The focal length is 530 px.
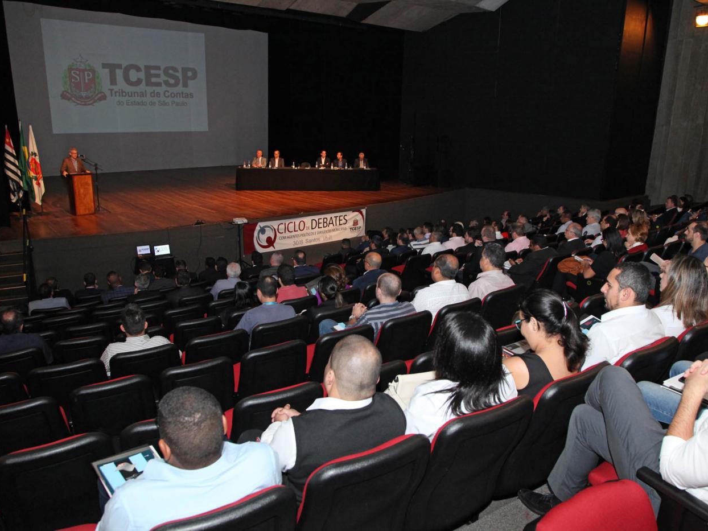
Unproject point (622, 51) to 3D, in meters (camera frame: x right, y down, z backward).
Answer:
(5.52, -4.39, -10.79)

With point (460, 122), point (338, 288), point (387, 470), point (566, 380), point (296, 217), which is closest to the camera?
point (387, 470)

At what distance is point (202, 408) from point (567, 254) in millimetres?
4901

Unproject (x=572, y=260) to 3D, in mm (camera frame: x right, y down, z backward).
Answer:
(2197, -51, -5288)

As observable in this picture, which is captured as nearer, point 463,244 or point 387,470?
point 387,470

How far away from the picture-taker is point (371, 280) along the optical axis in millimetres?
5470

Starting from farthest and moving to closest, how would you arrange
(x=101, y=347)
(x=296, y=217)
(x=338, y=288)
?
(x=296, y=217) → (x=338, y=288) → (x=101, y=347)

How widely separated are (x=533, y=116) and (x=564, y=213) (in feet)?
13.9

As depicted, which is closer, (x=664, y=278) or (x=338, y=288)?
(x=664, y=278)

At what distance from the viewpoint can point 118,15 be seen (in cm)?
1329

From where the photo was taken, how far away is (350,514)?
1724mm

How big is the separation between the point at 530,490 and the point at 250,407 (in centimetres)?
132

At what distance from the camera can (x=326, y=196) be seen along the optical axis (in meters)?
12.8

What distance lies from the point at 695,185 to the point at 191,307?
38.9 feet

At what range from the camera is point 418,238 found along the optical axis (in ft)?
28.9

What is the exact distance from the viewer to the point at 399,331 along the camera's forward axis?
3.51 m

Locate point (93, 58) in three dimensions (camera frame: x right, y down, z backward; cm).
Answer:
(-628, -500, -1305)

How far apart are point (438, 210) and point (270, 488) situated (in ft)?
40.4

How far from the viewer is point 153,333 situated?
4.10m

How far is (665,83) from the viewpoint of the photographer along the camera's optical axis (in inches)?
465

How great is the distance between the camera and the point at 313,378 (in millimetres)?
3558

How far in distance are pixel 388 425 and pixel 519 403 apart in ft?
1.58
